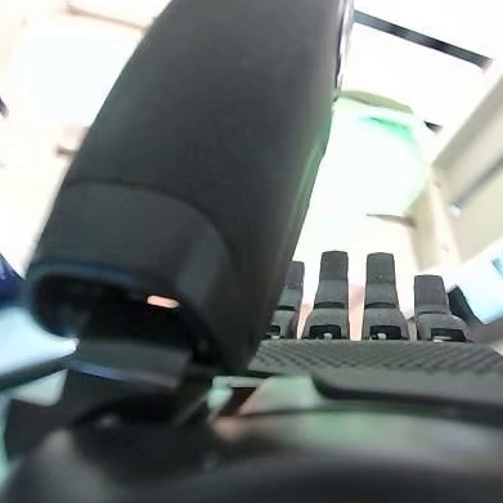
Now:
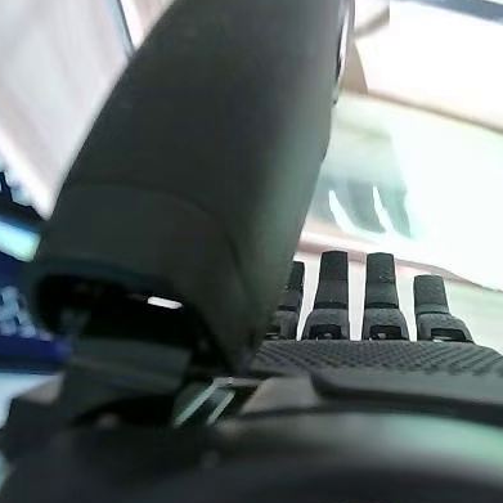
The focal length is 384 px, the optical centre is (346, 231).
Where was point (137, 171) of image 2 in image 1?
on the gripper
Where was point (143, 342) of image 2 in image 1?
on the gripper
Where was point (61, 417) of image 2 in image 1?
on the gripper
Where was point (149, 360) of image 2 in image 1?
on the gripper
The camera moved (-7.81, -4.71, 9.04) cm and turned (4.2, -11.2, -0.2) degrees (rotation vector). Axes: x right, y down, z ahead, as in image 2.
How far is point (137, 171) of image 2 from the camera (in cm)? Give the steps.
In image 1: it moves with the camera, so can't triangulate
Depth by eye ≈ 5.3 cm
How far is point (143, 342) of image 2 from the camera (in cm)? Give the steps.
In image 1: it moves with the camera, so can't triangulate
Depth by eye ≈ 5.3 cm
